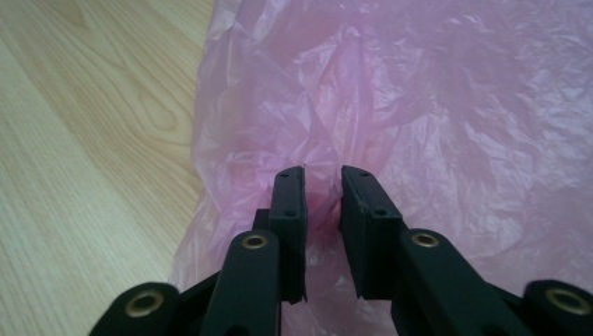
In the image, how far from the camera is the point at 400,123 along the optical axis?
0.12 meters

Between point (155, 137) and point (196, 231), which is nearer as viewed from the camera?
point (196, 231)

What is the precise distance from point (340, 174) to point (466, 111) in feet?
0.21

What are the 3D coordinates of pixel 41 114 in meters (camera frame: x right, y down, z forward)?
(-0.121, -0.026, 0.143)

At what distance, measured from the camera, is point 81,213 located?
11.6 centimetres

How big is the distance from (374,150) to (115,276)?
0.10 meters

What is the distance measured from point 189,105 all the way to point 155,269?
0.07 meters

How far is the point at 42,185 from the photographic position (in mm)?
123

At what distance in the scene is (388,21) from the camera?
16.9 centimetres

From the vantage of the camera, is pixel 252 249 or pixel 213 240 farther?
pixel 213 240

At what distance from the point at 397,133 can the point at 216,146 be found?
68 millimetres

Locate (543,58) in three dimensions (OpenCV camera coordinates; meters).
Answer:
(0.121, -0.054, 0.147)

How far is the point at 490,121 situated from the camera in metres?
0.12

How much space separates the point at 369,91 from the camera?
0.432ft

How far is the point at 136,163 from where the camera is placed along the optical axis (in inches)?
5.01

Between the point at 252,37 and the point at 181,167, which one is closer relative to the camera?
the point at 181,167

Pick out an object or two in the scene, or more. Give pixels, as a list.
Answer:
- pink film (435, 105)

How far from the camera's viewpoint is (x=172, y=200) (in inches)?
4.65
